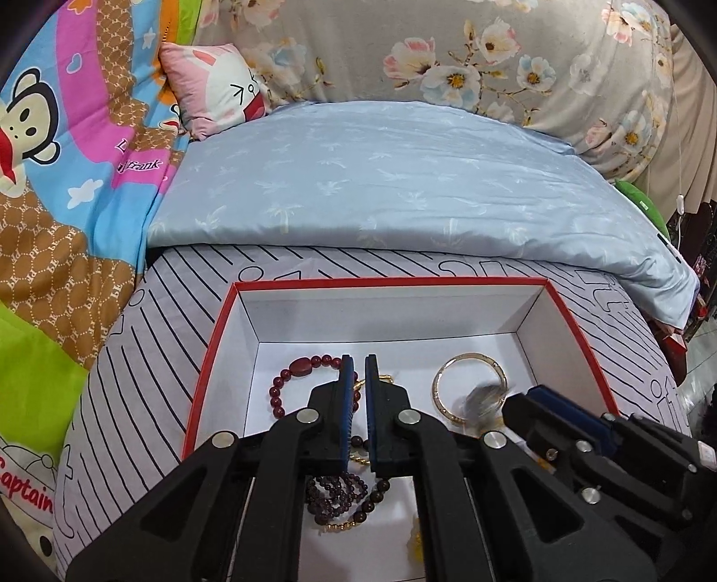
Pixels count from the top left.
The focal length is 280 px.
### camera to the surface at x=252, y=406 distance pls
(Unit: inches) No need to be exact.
7 inches.

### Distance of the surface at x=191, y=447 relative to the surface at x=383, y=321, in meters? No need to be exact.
0.15 meters.

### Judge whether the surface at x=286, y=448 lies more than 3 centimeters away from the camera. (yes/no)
Yes.

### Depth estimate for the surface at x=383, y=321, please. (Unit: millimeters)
194 millimeters.

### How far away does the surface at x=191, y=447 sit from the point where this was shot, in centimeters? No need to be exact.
9 centimeters.

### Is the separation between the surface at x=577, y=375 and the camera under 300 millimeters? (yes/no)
Yes.

